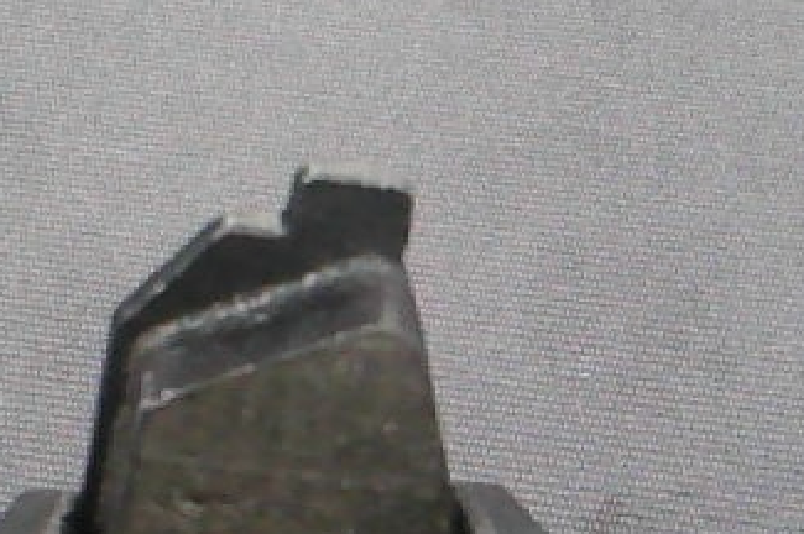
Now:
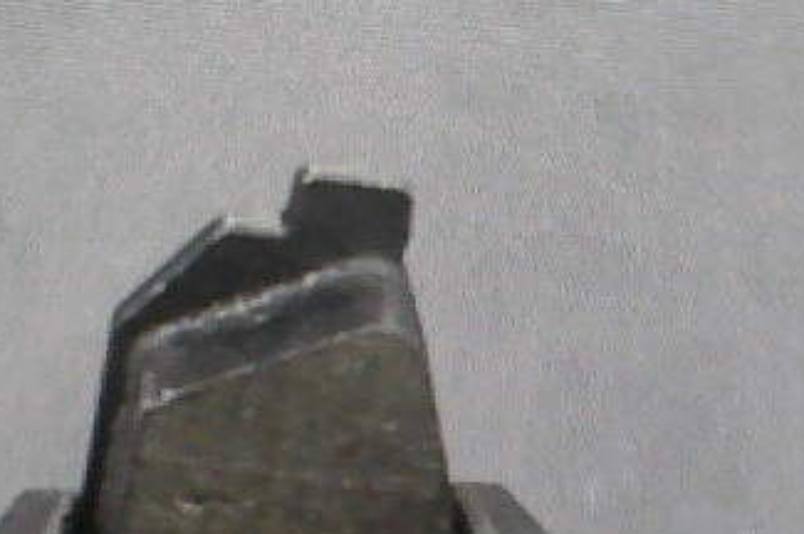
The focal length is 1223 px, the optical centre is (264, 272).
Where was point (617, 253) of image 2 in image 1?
[612, 145]
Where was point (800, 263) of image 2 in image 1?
[793, 155]
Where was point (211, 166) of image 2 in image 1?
[211, 64]
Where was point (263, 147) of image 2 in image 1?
[263, 45]
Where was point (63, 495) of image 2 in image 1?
on the gripper
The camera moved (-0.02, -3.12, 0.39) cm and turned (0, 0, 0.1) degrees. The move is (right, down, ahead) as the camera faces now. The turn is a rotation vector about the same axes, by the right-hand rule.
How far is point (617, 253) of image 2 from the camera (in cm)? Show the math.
Same point in image 1: (612, 145)
Lens distortion: small
Corrected for the turn = (612, 145) rotated by (0, 0, -0.1) degrees = (612, 144)
Shift in y = 144 − 253 = -109 px
Pixels from centre = 144 − 272 = -128 px
Depth = (focal length × move down − pixels from centre × move ahead) / shift = (1223 × (-3.12) − (-128) × 0.39) / (-109) = (-3815.76 − (-49.92)) / (-109) = -3765.84 / (-109) = 34.5 cm
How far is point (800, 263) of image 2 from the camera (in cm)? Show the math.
Same point in image 1: (793, 155)
Lens distortion: small
Corrected for the turn = (793, 155) rotated by (0, 0, -0.1) degrees = (793, 154)
Shift in y = 154 − 263 = -109 px
Pixels from centre = 154 − 272 = -118 px
Depth = (focal length × move down − pixels from centre × move ahead) / shift = (1223 × (-3.12) − (-118) × 0.39) / (-109) = (-3815.76 − (-46.02)) / (-109) = -3769.74 / (-109) = 34.6 cm
